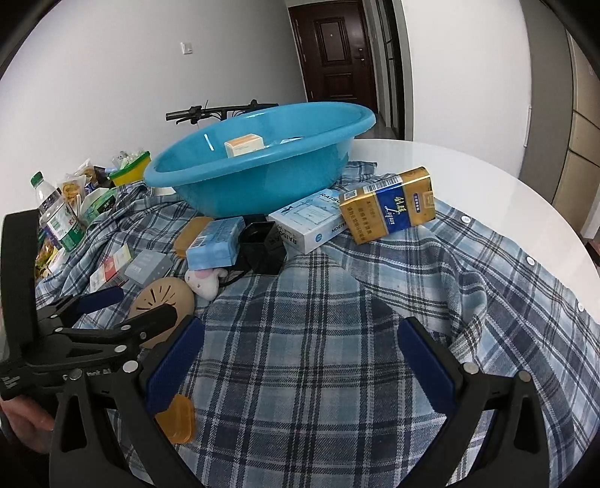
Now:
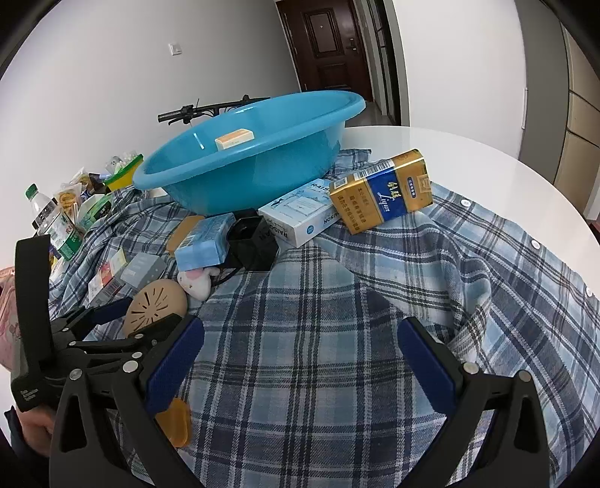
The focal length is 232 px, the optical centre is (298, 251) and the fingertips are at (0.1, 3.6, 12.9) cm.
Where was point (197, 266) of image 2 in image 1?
[208, 266]
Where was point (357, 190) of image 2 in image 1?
[366, 203]
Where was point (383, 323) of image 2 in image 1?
[386, 328]
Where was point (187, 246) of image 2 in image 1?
[199, 246]
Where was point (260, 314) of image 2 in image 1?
[268, 316]
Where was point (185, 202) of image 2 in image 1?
[194, 203]
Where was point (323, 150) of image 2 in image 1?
[332, 161]
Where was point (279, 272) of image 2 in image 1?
[288, 276]
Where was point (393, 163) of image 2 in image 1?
[401, 179]
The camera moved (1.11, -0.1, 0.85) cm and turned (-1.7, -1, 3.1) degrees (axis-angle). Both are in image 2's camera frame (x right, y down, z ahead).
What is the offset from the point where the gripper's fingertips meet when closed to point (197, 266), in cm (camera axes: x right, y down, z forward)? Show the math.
Same point in image 1: (208, 266)
Lens distortion: too large to triangulate
Estimated depth ≈ 17.7 cm
Right of the camera ≈ -8.3 cm
Down from the camera ≈ 1.2 cm
From the fingertips = (right, down, depth) - fingertips = (-8.3, 1.2, 17.7) - (0.1, 3.6, 12.9) = (-8.4, -2.4, 4.8) cm
Between the fingers? no
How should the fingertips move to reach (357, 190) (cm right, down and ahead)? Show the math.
Same point in image 1: (366, 203)
Lens distortion: small
Without the rotation = (366, 203) rotated by (1.7, 1, -3.1) degrees = (368, 192)
Shift in x = 368 - 357 = 11 px
Pixels from centre = 368 - 298 = 70 px
Depth = (focal length · move right - pixels from centre · move ahead) / shift = (232 · 1.11 - 70 · 0.85) / 11 = (257.52 - 59.5) / 11 = 198.02 / 11 = 18.0 cm
Right of the camera ≈ 4.8 cm
Down from the camera ≈ -4.9 cm
From the fingertips = (right, down, depth) - fingertips = (4.8, -4.9, 18.0) - (0.1, 3.6, 12.9) = (4.7, -8.5, 5.1) cm
Between the fingers? no
